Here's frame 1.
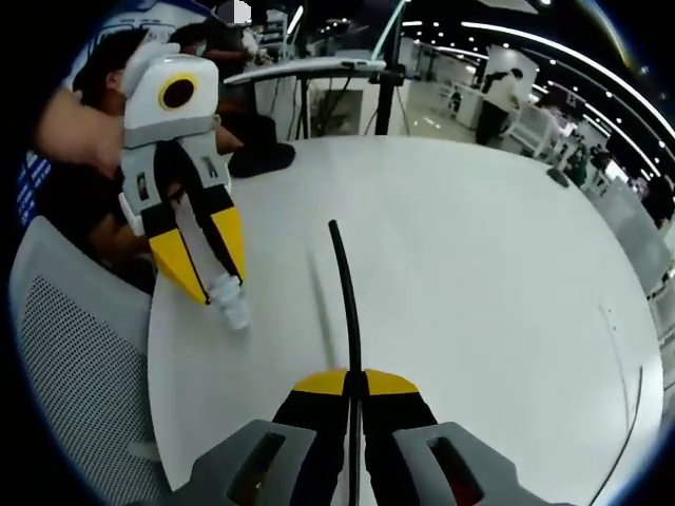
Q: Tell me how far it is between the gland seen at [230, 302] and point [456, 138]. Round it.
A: 329cm
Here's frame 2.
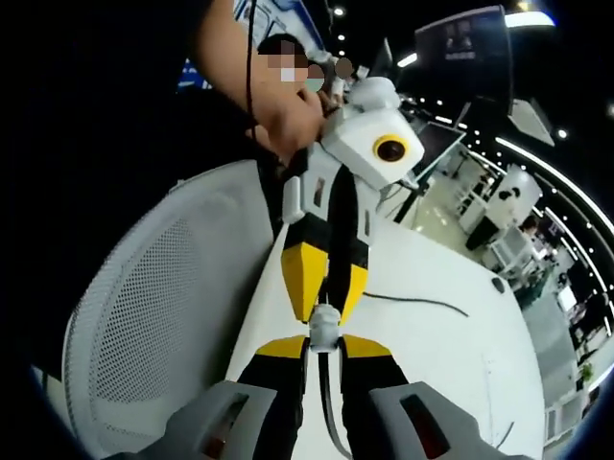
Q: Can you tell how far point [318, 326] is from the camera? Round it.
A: 11cm
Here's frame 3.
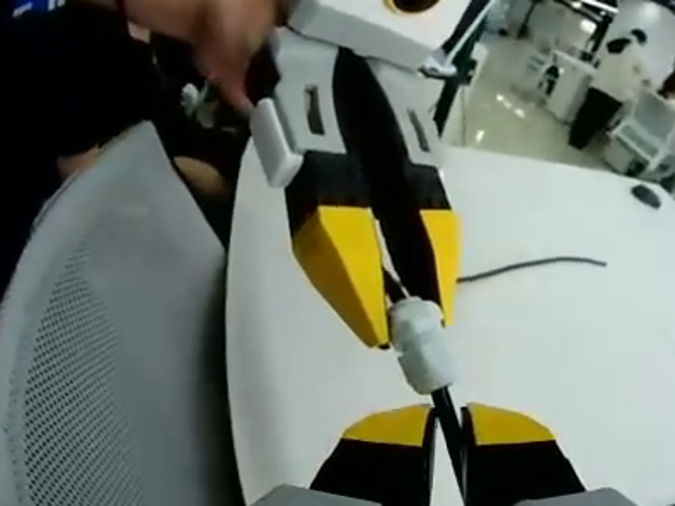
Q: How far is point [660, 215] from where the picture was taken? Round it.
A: 64cm
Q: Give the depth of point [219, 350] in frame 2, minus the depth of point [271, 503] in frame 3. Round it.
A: 18cm
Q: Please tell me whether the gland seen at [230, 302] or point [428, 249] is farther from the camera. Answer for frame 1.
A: point [428, 249]
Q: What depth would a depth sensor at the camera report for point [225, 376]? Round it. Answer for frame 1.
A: 13cm
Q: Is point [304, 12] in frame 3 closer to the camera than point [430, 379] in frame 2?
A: yes
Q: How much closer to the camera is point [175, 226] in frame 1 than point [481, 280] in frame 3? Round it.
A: 30cm
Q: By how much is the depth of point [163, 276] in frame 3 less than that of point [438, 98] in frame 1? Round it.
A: 314cm
